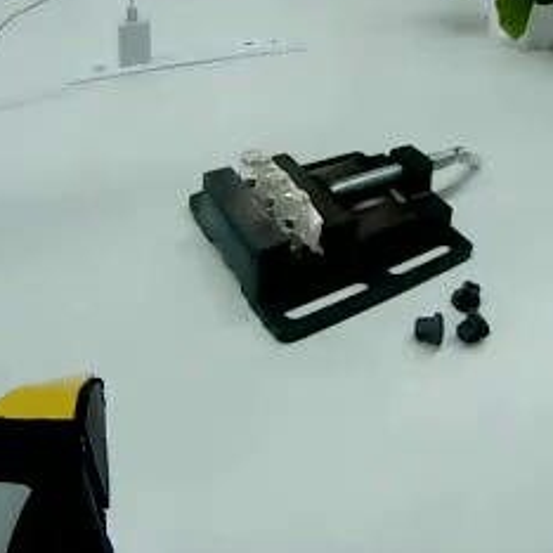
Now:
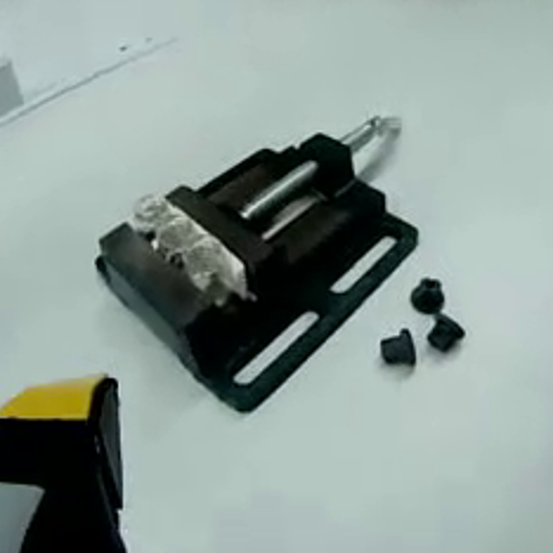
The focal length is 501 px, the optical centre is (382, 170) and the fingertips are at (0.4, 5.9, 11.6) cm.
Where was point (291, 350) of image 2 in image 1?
[338, 306]
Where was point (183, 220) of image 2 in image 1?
[280, 175]
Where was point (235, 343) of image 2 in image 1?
[291, 290]
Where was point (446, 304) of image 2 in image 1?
[480, 307]
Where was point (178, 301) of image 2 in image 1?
[261, 231]
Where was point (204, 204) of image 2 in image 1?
[300, 172]
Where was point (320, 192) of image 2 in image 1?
[398, 193]
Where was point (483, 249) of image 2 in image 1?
[525, 274]
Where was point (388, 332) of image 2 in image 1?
[425, 312]
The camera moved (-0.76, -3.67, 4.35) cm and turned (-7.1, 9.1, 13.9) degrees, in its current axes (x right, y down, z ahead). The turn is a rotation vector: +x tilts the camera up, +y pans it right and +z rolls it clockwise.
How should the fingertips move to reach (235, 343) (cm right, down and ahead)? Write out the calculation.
In image 1: (291, 290)
Lens distortion: too large to triangulate
Depth by eye ≈ 22.1 cm
Right of the camera ≈ -7.0 cm
Down from the camera ≈ 8.3 cm
From the fingertips = (right, down, depth) - fingertips = (-7.0, 8.3, 22.1) - (0.4, 5.9, 11.6) = (-7.4, 2.4, 10.5) cm
Between the fingers? no
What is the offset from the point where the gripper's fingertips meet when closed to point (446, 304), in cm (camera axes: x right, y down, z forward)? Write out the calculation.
In image 1: (480, 307)
Lens distortion: small
With the camera's turn undone = (480, 307) rotated by (7.1, -9.1, -13.9) degrees = (420, 224)
Disparity in y = 224 - 304 = -80 px
Pixels from centre = 224 - 170 = 54 px
Depth = (focal length × move down - pixels from centre × move ahead) / disparity = (501 × (-3.67) - 54 × 4.35) / (-80) = (-1838.67 - 234.9) / (-80) = -2073.57 / (-80) = 25.9 cm
Right of the camera ≈ 3.5 cm
Down from the camera ≈ 7.2 cm
From the fingertips = (right, down, depth) - fingertips = (3.5, 7.2, 25.9) - (0.4, 5.9, 11.6) = (3.1, 1.3, 14.3) cm
Between the fingers? no
